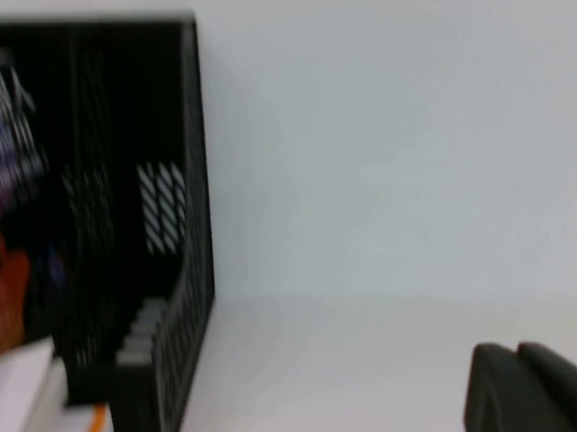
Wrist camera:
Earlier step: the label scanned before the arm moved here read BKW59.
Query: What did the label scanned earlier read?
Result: The label scanned earlier read BKW59.
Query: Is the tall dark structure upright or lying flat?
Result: Upright
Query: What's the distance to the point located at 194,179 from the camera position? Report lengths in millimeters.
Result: Roughly 509mm from the viewpoint.
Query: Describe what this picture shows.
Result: A blurry view of a pale, mostly bare surface against a plain light wall, with a tall dark open structure holding assorted items on the left and a dark gripper part at the lower right.
